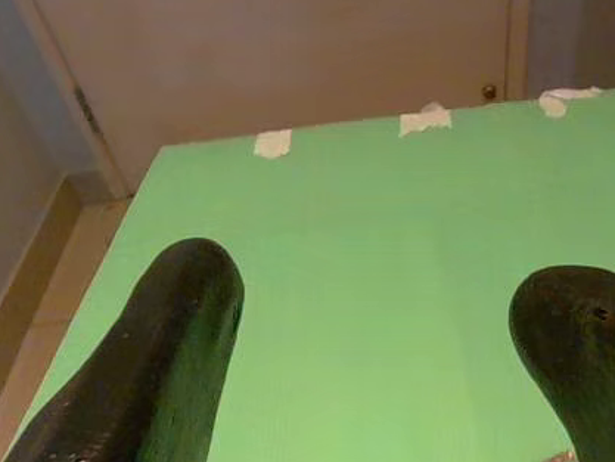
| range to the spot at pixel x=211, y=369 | 87 mm |
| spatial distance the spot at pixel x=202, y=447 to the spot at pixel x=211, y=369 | 11 mm |
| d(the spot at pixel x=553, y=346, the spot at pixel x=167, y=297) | 56 mm |
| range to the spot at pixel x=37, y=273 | 1145 mm |
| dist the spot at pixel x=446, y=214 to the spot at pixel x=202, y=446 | 337 mm |
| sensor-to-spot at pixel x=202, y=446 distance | 85 mm |
